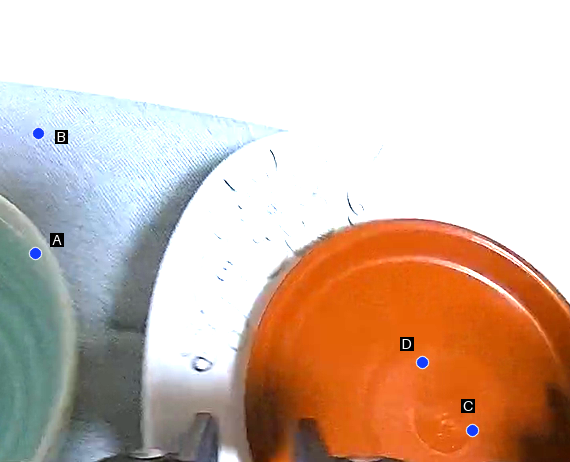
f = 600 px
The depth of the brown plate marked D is 19.9 cm.
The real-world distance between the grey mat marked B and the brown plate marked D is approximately 17.5 cm.
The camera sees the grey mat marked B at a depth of 23.1 cm.
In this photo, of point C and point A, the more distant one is point C.
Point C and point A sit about 15.3 cm from each other.
